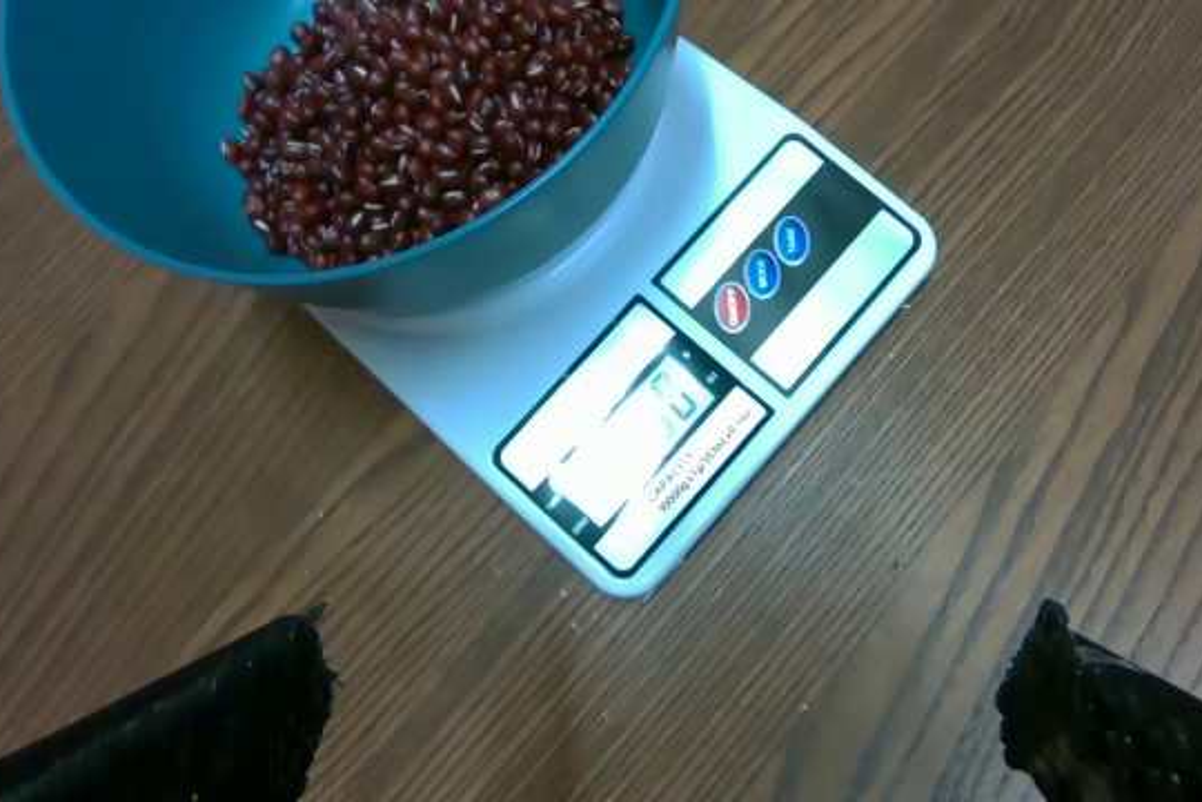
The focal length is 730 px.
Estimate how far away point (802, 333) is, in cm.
22.3
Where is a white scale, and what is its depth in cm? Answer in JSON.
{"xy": [617, 386], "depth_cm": 22.1}
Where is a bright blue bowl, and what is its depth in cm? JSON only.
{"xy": [123, 70], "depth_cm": 19.5}
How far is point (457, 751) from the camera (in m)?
0.219
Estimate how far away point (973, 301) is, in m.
0.236
